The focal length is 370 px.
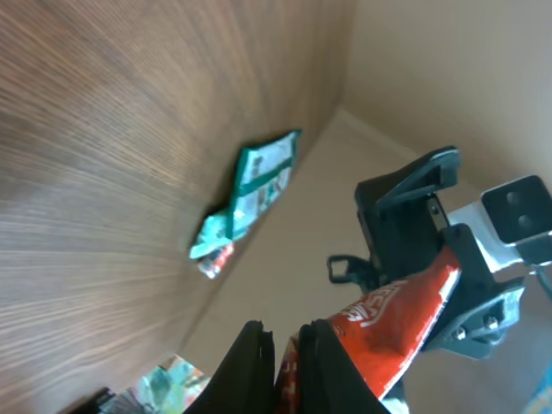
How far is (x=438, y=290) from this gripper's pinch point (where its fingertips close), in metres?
0.04

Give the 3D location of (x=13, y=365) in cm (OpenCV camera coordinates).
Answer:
(-22.0, 13.3, 31.6)

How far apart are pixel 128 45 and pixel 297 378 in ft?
0.73

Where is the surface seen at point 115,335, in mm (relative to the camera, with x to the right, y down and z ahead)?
(-207, 166, 486)

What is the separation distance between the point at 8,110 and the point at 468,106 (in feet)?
2.26

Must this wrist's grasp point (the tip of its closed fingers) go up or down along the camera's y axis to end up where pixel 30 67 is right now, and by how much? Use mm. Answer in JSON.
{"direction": "up", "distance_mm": 102}

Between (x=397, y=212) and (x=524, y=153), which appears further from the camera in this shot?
(x=524, y=153)

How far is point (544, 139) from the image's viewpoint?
61.8 centimetres

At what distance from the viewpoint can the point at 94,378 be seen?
0.51 m

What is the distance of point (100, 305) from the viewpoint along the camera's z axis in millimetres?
394

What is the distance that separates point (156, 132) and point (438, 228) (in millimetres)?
233

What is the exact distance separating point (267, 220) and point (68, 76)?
803mm

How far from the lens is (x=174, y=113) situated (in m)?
0.32

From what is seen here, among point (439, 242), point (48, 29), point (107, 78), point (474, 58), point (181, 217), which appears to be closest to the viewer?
point (48, 29)

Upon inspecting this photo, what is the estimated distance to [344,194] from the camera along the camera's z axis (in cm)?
98.8

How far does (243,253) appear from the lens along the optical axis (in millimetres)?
989

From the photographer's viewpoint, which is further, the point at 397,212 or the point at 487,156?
the point at 487,156

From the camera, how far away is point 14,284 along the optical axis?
0.26m

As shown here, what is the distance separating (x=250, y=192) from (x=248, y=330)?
0.48m

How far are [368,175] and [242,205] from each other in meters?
0.54

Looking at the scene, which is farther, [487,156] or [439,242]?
[487,156]

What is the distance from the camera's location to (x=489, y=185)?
2.980ft

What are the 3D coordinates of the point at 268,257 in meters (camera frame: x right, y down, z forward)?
(-0.019, 0.132, 0.984)

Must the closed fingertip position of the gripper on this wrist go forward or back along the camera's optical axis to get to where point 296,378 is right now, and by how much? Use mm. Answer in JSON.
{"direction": "back", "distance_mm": 19}

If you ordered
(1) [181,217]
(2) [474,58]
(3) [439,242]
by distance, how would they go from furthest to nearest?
1. (2) [474,58]
2. (1) [181,217]
3. (3) [439,242]

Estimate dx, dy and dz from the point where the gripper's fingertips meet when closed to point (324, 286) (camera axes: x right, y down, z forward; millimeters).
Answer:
(125, 174, 869)

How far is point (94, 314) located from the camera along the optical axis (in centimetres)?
39.3
